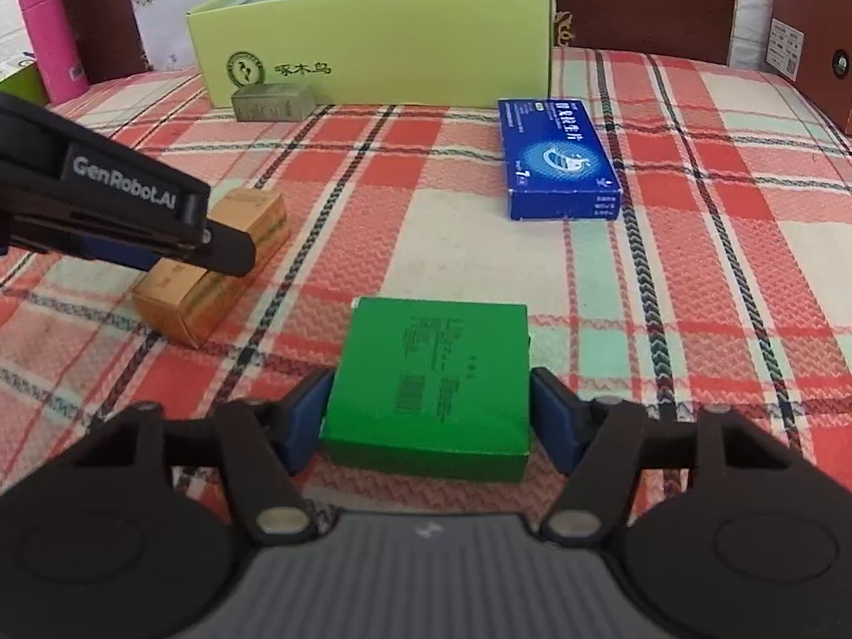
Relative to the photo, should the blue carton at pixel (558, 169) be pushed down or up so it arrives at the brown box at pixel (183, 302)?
down
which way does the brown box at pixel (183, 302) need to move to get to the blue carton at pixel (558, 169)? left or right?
right
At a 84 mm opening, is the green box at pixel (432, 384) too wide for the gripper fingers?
nope
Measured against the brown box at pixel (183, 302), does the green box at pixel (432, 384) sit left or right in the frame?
right
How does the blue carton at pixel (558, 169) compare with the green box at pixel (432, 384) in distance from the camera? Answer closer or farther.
farther
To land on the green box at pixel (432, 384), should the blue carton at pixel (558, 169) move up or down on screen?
down
